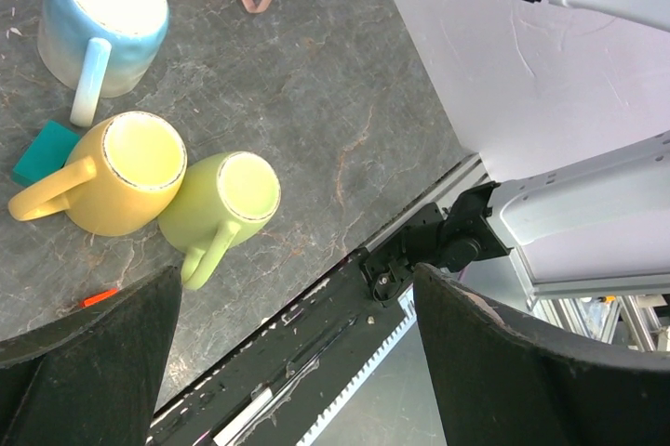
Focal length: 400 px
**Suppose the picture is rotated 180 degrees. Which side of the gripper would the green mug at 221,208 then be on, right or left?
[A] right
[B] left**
A

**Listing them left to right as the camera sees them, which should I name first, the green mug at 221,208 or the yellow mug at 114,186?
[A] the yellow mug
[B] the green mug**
A

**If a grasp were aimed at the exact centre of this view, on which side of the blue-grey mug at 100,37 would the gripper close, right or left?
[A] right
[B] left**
A

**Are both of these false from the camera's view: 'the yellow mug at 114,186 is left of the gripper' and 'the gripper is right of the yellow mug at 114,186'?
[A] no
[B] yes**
A

